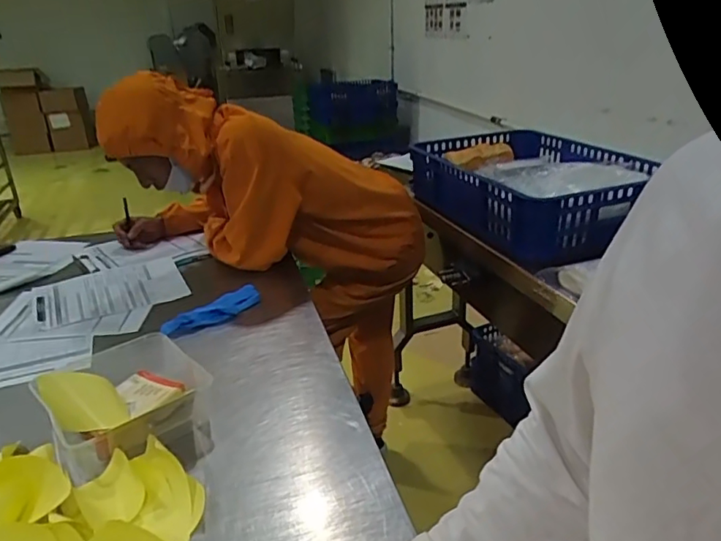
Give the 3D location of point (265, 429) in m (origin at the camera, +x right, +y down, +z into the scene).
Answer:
(-0.127, 0.214, 0.740)

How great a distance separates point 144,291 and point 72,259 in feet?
0.894

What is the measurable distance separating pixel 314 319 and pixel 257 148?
0.339 meters

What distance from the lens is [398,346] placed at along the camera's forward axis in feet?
6.285

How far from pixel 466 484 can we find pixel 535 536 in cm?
161.7

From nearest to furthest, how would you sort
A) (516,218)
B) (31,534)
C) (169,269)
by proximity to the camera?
1. (31,534)
2. (516,218)
3. (169,269)

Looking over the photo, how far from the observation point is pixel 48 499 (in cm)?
57.6

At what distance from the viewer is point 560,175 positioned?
1.127 m

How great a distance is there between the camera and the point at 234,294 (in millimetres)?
1052

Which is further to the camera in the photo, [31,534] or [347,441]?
[347,441]

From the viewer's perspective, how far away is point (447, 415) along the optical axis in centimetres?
206.2

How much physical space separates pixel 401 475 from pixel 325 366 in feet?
3.547

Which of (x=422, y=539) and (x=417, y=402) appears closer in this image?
(x=422, y=539)

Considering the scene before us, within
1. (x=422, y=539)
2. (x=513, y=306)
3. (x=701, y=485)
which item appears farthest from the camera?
(x=513, y=306)

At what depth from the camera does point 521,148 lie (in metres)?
1.483

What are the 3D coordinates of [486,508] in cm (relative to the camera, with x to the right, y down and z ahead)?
(9.6, 18.0, 41.7)

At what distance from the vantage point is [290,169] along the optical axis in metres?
1.103

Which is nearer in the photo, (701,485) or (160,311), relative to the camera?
(701,485)

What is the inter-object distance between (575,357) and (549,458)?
9.9 cm

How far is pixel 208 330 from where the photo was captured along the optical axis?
0.984m

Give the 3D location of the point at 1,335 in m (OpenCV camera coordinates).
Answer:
(-0.660, 0.119, 1.010)

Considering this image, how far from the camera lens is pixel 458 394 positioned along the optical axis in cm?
212.8

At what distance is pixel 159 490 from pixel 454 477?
1457 mm
